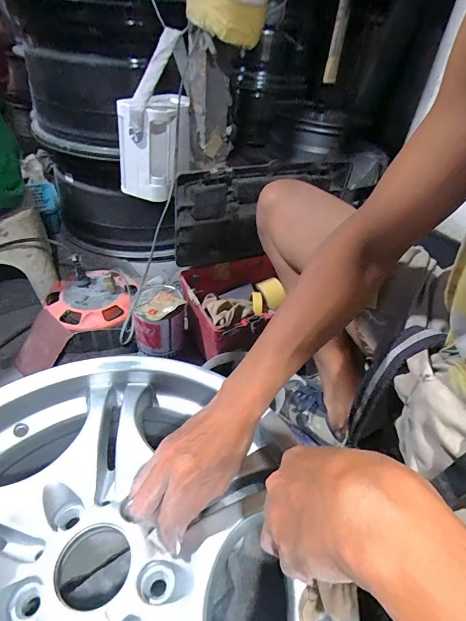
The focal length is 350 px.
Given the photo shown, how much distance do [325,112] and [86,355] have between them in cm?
110.7

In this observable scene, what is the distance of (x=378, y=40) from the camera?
1.208 metres

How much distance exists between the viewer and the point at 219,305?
2.123 ft

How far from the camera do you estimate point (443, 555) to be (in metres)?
0.147

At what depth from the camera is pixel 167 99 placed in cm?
64.4

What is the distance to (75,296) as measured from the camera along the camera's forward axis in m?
0.732

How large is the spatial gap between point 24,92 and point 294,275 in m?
1.083

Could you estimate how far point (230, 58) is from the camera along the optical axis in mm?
625

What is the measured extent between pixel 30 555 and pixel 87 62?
78.2 centimetres

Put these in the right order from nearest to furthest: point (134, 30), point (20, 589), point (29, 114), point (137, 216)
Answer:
point (20, 589), point (134, 30), point (137, 216), point (29, 114)

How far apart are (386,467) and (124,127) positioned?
2.041ft

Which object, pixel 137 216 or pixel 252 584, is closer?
pixel 252 584

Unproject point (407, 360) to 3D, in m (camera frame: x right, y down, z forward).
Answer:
(0.191, 0.054, 0.386)

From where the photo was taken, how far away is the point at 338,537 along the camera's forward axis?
0.554 ft

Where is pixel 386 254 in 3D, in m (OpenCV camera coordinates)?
(0.162, -0.059, 0.372)

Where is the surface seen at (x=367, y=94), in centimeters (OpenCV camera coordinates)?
(50.2, -80.4, 131.3)

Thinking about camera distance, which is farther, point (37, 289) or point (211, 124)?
point (37, 289)

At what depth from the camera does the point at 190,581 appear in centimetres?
32.2

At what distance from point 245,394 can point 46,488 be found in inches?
9.21

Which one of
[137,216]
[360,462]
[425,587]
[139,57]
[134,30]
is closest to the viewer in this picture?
[425,587]

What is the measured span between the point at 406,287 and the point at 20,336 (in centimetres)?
71.4

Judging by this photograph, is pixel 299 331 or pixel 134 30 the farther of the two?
pixel 134 30

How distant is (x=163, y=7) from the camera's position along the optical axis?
0.709 metres
